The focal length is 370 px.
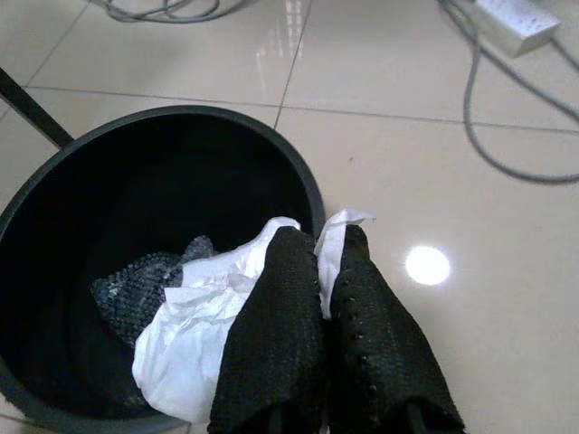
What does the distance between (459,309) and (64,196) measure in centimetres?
43.5

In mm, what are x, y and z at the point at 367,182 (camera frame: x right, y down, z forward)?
(115, -46, 538)

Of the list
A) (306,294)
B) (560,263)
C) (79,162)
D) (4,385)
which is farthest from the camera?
(560,263)

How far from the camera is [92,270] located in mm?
366

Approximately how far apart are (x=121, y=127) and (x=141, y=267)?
0.168 meters

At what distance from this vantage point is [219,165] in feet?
1.150

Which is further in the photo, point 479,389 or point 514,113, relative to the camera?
point 514,113

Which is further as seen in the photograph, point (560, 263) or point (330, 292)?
point (560, 263)

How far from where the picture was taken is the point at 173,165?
1.161ft

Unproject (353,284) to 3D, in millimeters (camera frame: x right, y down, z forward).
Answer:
(11, 13, 65)

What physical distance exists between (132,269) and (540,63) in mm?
707

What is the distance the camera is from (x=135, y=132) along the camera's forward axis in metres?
0.316

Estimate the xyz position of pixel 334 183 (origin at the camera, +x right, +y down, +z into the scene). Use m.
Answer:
(0.066, -0.043, 0.543)

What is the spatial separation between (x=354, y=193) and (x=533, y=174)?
0.253 metres

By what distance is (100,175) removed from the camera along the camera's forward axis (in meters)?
0.333

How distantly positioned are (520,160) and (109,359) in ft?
1.899

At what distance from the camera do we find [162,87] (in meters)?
0.692

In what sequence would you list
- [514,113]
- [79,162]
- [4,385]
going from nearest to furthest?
[4,385]
[79,162]
[514,113]

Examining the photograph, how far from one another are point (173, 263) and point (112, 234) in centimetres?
7.9

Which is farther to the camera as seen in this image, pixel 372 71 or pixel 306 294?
pixel 372 71

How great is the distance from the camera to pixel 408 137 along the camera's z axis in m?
0.571

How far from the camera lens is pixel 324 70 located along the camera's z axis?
669 mm

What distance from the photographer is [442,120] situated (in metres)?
0.579
